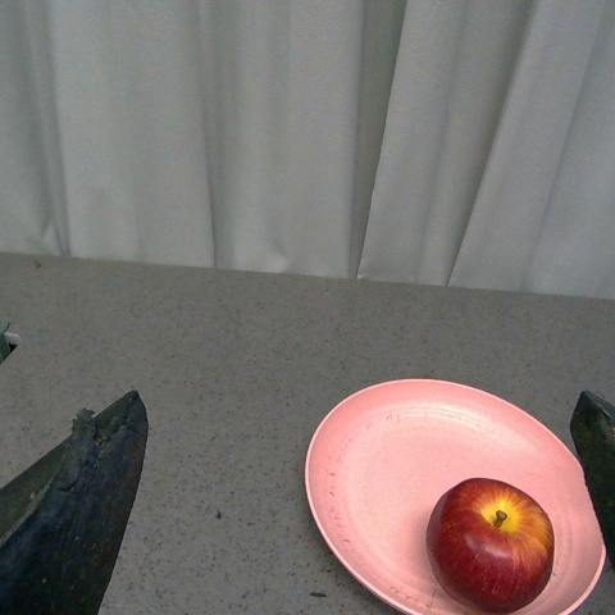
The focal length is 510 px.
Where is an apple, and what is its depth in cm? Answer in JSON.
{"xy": [491, 538], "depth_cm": 30.3}
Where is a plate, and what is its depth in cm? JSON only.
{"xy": [400, 441], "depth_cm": 45.7}
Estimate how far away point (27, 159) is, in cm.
65.6
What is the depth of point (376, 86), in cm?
58.0
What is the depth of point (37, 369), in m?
0.52
